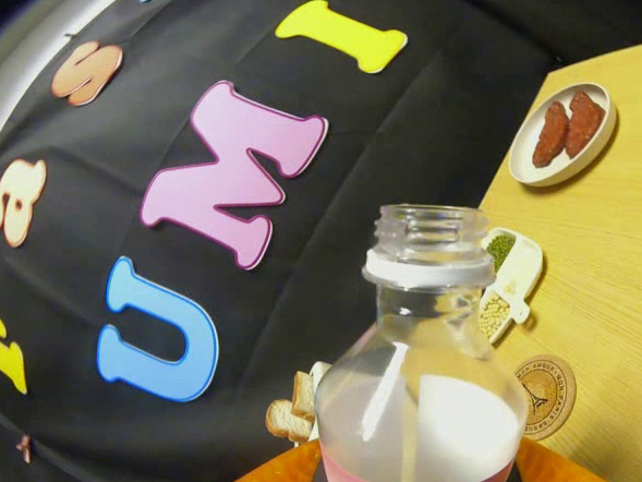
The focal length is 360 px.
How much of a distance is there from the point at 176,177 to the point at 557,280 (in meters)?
0.69

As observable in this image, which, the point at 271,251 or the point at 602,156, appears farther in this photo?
the point at 271,251

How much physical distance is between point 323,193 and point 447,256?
62.0 centimetres

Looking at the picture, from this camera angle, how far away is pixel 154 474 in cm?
65.5

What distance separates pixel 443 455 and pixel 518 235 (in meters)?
0.45

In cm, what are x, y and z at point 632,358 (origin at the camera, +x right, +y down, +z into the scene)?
(24.1, 10.1, 18.7)

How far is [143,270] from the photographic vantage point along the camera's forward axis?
682 millimetres

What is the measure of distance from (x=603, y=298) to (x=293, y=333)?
0.55m

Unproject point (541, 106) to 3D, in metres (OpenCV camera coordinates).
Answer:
(0.367, -0.299, 0.515)

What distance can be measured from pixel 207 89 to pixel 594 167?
2.436 ft

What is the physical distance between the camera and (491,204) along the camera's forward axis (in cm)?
58.2

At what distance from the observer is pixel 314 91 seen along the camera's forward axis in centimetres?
69.6

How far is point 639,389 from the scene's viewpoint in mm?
164

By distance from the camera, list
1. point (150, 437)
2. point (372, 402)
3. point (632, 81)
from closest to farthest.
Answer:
point (372, 402) < point (632, 81) < point (150, 437)

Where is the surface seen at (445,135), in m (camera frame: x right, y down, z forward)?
(0.246, -0.264, 0.698)

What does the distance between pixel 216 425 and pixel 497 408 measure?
0.77 metres

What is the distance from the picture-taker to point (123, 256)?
2.243 feet

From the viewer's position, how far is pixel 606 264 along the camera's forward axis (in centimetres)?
26.8

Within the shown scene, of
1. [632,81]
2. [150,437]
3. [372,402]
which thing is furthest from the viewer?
[150,437]

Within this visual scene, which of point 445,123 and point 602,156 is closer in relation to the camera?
point 602,156

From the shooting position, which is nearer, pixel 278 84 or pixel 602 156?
pixel 602 156

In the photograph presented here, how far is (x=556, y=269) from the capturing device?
33.8cm

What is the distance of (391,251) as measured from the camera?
0.277 ft
